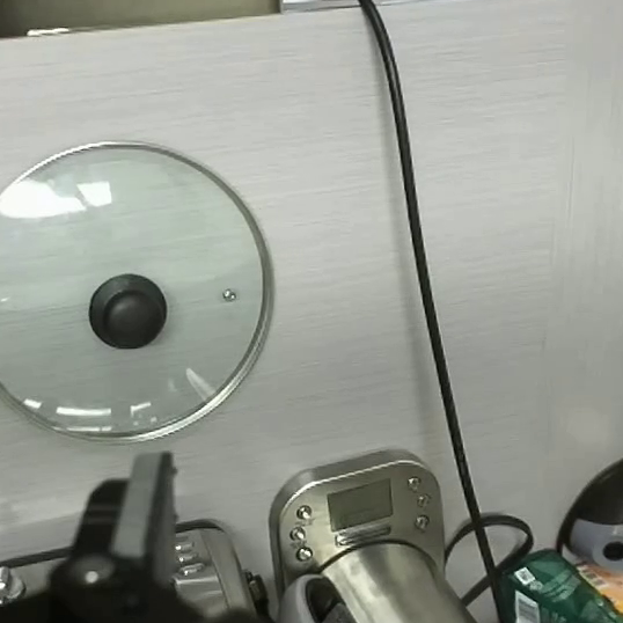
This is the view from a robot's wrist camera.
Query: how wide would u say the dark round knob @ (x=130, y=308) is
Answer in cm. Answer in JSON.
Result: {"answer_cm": 5.9}
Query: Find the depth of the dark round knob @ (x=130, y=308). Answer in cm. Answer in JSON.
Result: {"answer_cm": 63.9}
